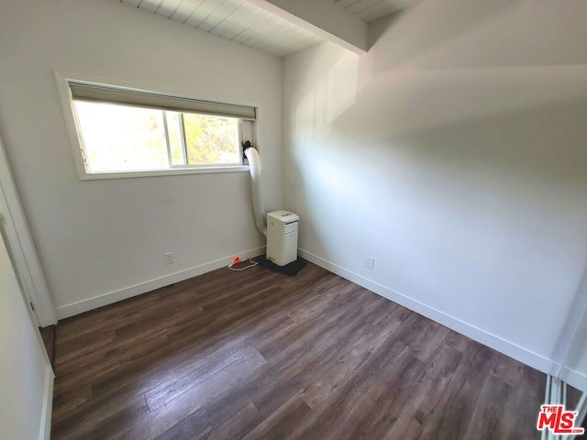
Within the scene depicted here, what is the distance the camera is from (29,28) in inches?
62.2

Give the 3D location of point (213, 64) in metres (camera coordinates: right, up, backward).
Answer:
(-0.78, 1.52, -2.36)

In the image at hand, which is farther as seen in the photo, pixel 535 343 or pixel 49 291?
pixel 49 291

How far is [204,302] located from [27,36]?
2.29 m

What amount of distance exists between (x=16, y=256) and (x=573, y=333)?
12.2 ft

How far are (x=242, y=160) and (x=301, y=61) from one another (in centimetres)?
127

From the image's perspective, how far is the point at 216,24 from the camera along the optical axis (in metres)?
2.12

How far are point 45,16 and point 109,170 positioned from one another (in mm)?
1043

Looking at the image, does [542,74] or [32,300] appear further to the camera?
[32,300]

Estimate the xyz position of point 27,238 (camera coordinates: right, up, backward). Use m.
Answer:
(-1.93, -0.14, -1.76)

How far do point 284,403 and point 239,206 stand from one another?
2.05 metres

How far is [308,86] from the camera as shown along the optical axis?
2.65 metres

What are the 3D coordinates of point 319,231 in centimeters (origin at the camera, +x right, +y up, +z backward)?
(32, -14, -292)

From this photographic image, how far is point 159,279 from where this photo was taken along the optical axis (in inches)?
97.0

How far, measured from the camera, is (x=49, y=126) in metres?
1.74

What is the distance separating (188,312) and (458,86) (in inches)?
108

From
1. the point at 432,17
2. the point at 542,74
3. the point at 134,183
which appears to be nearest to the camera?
the point at 542,74

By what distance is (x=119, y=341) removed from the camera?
71.3 inches

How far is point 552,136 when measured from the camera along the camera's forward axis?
140 centimetres

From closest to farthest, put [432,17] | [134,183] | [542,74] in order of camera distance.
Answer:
[542,74] < [432,17] < [134,183]

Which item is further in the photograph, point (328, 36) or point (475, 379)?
point (328, 36)

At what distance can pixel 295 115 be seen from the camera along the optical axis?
9.41 ft

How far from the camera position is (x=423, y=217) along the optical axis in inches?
78.8
